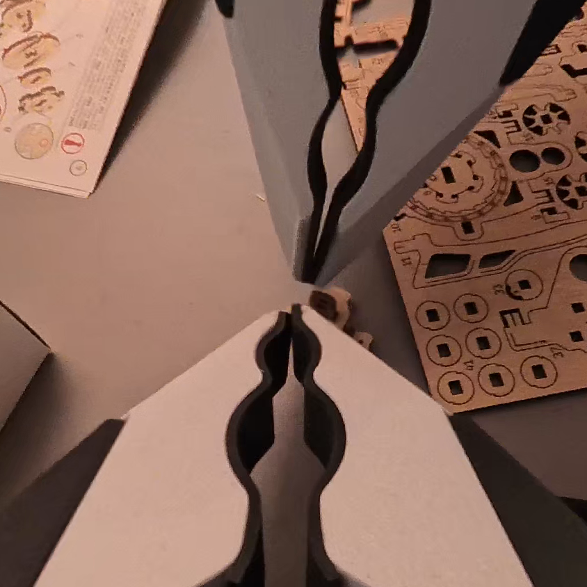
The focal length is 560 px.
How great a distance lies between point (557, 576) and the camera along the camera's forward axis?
65mm

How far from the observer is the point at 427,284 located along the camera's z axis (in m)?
0.180

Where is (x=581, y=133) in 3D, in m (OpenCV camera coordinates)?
(0.102, -0.055, 0.208)

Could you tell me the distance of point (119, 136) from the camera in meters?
0.225

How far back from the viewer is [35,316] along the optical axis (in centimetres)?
18.5

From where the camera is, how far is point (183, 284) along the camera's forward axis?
0.188 meters

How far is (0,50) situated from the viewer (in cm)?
23.7

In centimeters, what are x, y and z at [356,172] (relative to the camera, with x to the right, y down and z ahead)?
(1.5, -2.8, 14.1)

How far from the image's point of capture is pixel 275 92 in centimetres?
12.8

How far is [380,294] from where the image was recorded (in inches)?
7.17

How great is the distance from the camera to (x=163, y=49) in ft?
0.811

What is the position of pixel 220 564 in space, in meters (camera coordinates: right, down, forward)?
(-0.009, 0.035, 0.067)
